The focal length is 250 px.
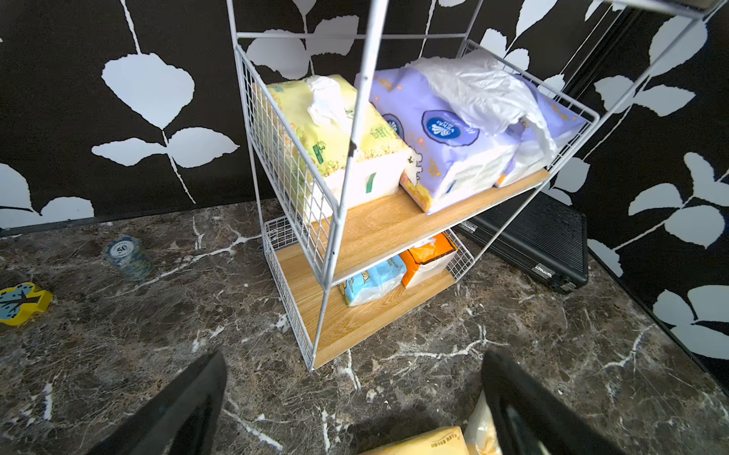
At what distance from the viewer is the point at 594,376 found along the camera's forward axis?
0.43 metres

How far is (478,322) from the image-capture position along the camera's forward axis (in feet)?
1.48

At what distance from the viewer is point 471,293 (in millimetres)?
482

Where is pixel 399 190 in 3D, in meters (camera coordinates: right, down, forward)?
(0.039, -0.027, 0.240)

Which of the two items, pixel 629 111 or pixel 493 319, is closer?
pixel 493 319

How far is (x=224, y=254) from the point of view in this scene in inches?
17.30

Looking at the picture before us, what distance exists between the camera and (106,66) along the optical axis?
0.32 m

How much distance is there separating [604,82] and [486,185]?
2.101ft

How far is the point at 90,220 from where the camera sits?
17.16 inches

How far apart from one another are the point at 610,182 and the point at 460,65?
25.80 inches

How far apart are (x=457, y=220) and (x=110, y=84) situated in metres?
0.46

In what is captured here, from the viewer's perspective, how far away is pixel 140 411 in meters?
0.06

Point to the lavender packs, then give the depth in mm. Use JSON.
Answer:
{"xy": [434, 130], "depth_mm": 195}

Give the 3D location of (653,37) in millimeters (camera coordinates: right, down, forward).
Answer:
(608, -353, 523)

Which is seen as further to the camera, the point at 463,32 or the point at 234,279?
the point at 463,32

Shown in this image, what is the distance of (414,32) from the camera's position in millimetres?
418

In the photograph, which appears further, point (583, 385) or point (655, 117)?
point (655, 117)

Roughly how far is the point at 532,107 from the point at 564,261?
421mm
